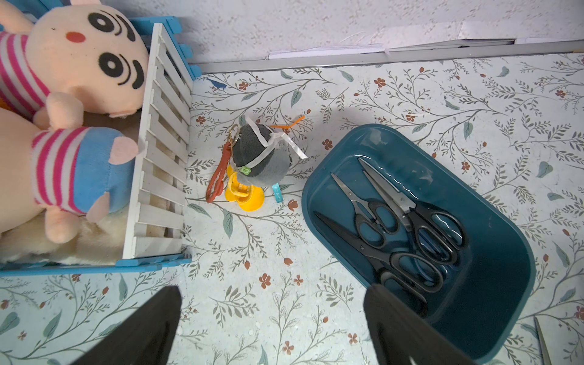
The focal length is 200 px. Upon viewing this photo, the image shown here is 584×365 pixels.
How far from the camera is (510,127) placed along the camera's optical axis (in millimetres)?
310

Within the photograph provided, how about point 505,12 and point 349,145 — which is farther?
point 505,12

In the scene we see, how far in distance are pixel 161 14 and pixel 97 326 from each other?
1.380 ft

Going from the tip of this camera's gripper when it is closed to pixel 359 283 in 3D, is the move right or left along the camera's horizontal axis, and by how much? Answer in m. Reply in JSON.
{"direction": "right", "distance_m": 0.108}

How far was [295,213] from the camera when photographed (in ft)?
0.963

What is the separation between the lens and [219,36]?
1.145 ft

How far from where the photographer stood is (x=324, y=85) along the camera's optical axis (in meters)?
0.347

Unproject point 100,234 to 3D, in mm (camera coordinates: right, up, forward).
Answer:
(-194, -55, 224)

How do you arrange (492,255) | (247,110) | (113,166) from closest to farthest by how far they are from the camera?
(113,166)
(492,255)
(247,110)

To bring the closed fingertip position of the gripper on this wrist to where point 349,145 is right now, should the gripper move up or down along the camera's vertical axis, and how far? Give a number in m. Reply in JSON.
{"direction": "up", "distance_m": 0.095}

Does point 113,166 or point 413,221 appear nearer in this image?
point 113,166

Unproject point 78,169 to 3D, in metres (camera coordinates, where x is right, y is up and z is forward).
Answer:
(-0.184, 0.009, 0.188)

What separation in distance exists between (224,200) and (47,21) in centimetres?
25.1

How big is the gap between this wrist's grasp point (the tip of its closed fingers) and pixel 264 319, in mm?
204

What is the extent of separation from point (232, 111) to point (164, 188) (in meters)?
0.159

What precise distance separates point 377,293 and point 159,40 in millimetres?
332

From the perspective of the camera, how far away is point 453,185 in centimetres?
24.3

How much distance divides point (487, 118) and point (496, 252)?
198mm

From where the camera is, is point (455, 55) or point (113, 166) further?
point (455, 55)

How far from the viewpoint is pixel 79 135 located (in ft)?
0.648

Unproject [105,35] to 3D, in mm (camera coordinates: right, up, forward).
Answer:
(-182, 145, 215)

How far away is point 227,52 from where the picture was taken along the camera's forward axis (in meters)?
0.376

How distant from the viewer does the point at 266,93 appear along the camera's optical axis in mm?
346

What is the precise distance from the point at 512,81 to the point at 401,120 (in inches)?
7.60

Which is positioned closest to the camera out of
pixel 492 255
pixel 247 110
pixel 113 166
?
pixel 113 166

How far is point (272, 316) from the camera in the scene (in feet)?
0.860

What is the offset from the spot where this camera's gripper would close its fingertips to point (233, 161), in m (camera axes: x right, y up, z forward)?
(-0.056, 0.073, 0.161)
